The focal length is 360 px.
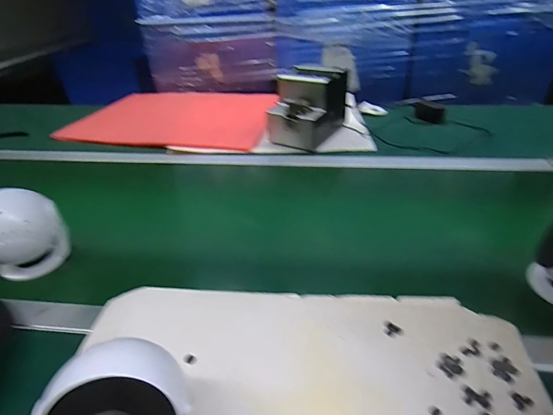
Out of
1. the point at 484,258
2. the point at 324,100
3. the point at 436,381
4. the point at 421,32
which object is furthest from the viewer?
the point at 484,258

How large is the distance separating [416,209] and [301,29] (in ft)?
2.224

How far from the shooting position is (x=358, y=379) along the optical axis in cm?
38.6

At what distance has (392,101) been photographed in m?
1.170

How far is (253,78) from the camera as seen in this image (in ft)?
3.868

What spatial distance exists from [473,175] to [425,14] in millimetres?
508

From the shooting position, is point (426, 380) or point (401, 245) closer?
point (426, 380)

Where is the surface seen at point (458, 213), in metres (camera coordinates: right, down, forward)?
(0.592, 0.019, 1.182)

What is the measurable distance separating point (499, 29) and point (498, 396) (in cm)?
102.7

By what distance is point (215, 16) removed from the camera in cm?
107.9

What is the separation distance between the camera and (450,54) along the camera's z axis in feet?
3.541

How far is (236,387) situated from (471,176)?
1065mm

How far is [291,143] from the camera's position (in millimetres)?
830

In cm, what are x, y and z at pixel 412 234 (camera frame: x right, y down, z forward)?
(45.6, 9.0, 121.7)

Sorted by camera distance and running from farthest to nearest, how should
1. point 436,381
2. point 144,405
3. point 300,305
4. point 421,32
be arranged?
point 421,32 → point 300,305 → point 436,381 → point 144,405

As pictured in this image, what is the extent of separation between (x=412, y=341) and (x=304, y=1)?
0.972m

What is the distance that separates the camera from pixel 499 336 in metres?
0.406

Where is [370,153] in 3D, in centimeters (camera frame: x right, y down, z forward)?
(21.2, -12.1, 81.5)

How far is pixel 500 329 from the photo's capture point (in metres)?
0.412

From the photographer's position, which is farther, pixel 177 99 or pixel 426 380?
pixel 177 99

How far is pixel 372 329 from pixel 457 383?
98mm

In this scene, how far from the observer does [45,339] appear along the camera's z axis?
0.406m

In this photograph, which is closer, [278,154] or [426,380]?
[426,380]
